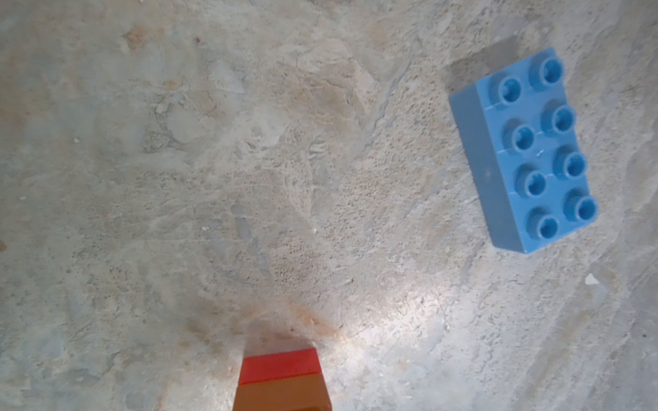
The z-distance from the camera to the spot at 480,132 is 12 centimeters.
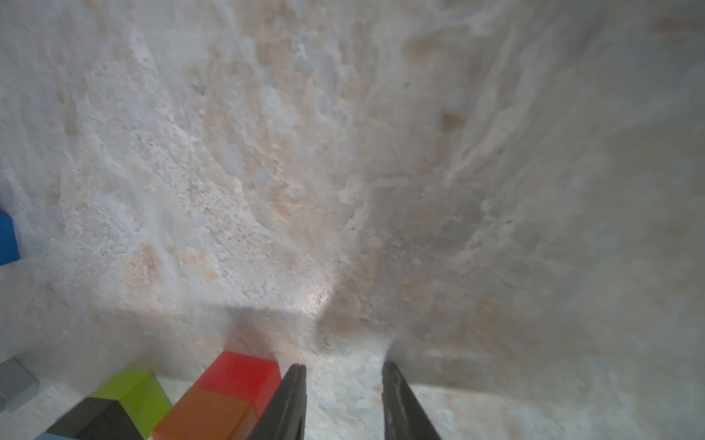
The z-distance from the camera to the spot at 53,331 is 18 centimeters.
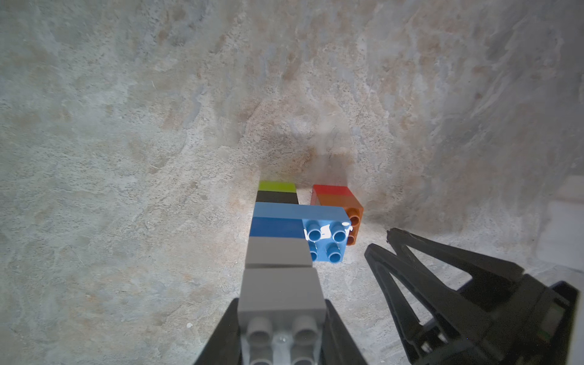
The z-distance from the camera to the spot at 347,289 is 23 centimeters.
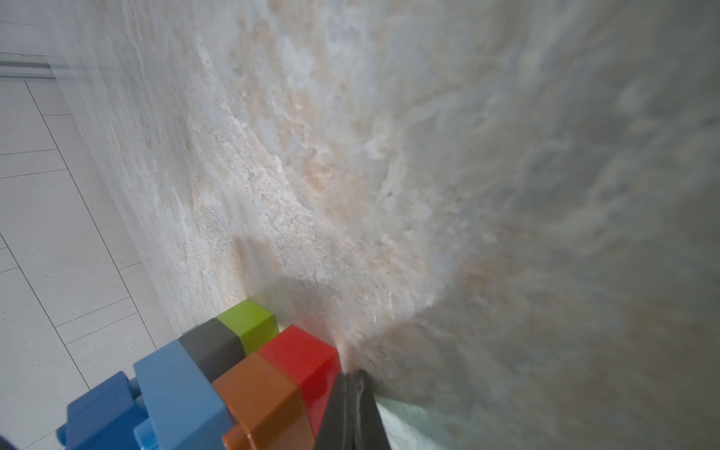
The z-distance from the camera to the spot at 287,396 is 8 centimeters.
